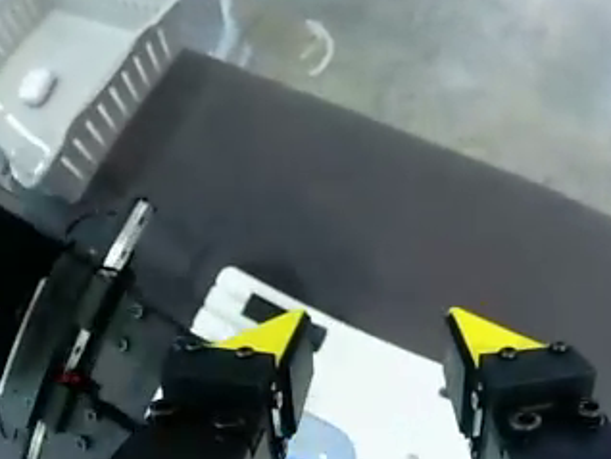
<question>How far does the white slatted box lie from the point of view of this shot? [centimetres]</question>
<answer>44</answer>
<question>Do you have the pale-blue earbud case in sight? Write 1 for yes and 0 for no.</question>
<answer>0</answer>
